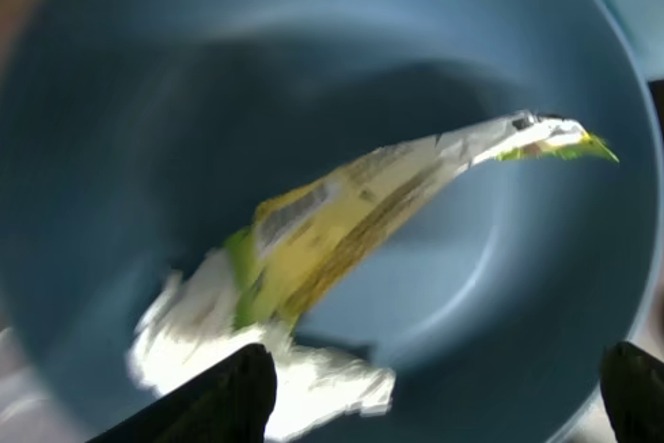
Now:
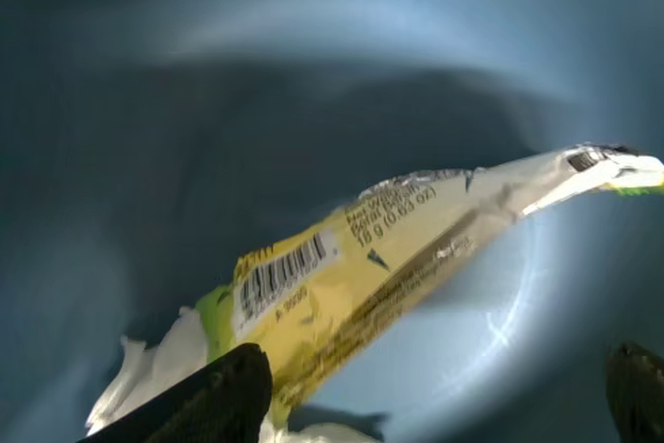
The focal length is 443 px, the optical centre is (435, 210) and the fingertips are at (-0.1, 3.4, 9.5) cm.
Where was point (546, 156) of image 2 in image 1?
[496, 120]
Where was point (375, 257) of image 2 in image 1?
[364, 195]
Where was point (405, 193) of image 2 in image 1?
[391, 151]
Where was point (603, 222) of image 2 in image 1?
[551, 184]
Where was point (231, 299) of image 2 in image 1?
[253, 231]
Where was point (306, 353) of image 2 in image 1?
[314, 267]
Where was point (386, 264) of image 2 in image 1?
[372, 199]
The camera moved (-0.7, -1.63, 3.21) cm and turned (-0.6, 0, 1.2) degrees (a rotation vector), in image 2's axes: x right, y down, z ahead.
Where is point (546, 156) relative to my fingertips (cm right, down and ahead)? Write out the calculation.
Match in image 1: (496, 120)
Lens distortion: small
With the camera's turn undone = (496, 120) rotated by (0.6, 0, -1.2) degrees = (494, 114)
Parallax in x = 494 - 546 = -52 px
Pixels from centre = 494 - 435 = 59 px
Depth = (focal length * move right - pixels from centre * move ahead) / parallax = (443 * (-0.7) - 59 * 3.21) / (-52) = (-310.1 - 189.39) / (-52) = -499.49 / (-52) = 9.6 cm
Right of the camera = (x - centre x) * depth / focal length = (546 - 435) * 9.6 / 443 = 2.4 cm
Down from the camera = (y - centre y) * depth / focal length = (156 - 210) * 9.6 / 443 = -1.2 cm
From the fingertips = (right, down, depth) - fingertips = (2.4, -1.2, 9.6) - (-0.1, 3.4, 9.5) = (2.5, -4.6, 0.1) cm
Would closing now pinch that exact spot? no
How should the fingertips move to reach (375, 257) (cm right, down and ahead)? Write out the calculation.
Match in image 1: (364, 195)
Lens distortion: small
With the camera's turn undone = (364, 195) rotated by (0.6, 0, -1.2) degrees = (364, 192)
Parallax in y = 192 - 257 = -65 px
Pixels from centre = 192 - 210 = -18 px
Depth = (focal length * move down - pixels from centre * move ahead) / parallax = (443 * (-1.63) - (-18) * 3.21) / (-65) = (-722.09 - (-57.78)) / (-65) = -664.31 / (-65) = 10.2 cm
Right of the camera = (x - centre x) * depth / focal length = (375 - 435) * 10.2 / 443 = -1.4 cm
Down from the camera = (y - centre y) * depth / focal length = (257 - 210) * 10.2 / 443 = 1.1 cm
From the fingertips = (right, down, depth) - fingertips = (-1.4, 1.1, 10.2) - (-0.1, 3.4, 9.5) = (-1.3, -2.3, 0.7) cm
Would closing now pinch that exact spot? no
